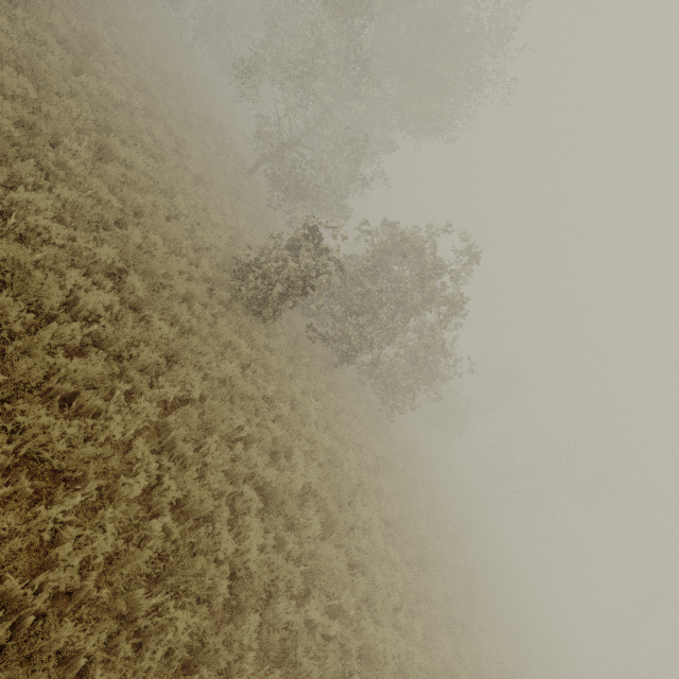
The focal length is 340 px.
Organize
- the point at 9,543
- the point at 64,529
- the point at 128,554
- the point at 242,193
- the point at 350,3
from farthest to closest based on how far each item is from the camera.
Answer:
the point at 242,193 → the point at 350,3 → the point at 128,554 → the point at 64,529 → the point at 9,543

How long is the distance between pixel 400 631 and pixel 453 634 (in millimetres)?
3962

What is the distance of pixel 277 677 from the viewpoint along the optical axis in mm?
4781

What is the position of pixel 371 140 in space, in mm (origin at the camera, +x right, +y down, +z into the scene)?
(2363, -14529, 24797)

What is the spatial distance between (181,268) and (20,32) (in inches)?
272

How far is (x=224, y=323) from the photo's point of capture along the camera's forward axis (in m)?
9.20

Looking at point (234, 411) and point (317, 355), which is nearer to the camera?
point (234, 411)

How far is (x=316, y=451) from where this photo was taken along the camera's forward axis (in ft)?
32.2

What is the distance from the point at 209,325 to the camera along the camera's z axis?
9086mm

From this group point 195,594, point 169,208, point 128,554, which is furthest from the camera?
point 169,208

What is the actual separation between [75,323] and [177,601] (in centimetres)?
434

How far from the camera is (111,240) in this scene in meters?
7.06

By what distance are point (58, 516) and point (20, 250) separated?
3.77 m

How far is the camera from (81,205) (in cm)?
671

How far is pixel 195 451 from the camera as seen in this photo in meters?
6.09

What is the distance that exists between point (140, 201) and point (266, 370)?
215 inches

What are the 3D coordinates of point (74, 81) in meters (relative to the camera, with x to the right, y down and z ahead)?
(-7.55, -7.37, 9.68)

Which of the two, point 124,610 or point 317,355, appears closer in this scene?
point 124,610

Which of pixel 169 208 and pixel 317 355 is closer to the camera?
pixel 169 208

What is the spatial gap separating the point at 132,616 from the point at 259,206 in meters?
20.1

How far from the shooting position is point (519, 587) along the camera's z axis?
25750 millimetres

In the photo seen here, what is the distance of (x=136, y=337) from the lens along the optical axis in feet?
19.7

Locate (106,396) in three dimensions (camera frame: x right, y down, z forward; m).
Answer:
(-3.73, 0.91, 5.44)
